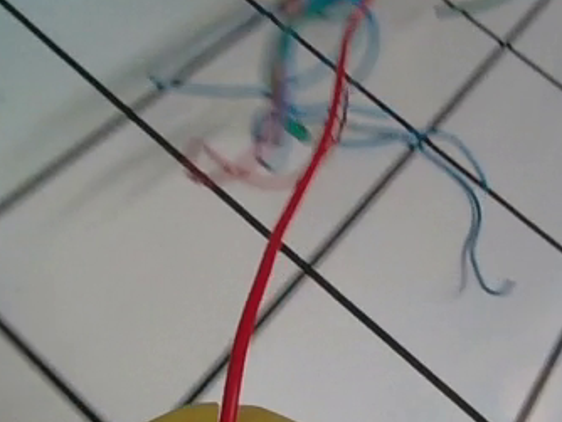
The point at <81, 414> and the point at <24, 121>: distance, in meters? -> Straight line: 0.120 m.
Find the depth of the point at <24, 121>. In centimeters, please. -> 26.1 cm, roughly.
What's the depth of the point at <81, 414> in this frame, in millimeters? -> That's 216 mm.
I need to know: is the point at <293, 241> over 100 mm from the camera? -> yep
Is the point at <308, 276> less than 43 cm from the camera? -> yep
